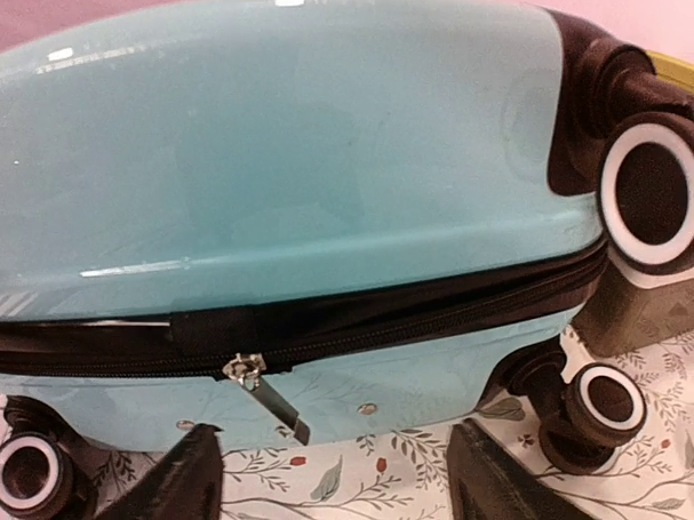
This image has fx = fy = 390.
Before grasping, in my camera's picture, do I need to go up or down to point straight at the black corner wheel at <646, 170>? Tell me briefly. Nudge it up.
you're the gripper. is the black caster wheel at <604, 400> less than 0.09 metres from your fingertips? Nope.
Is the black corner wheel at <646, 170> right of the gripper or left of it? Tell me briefly. My answer: right.
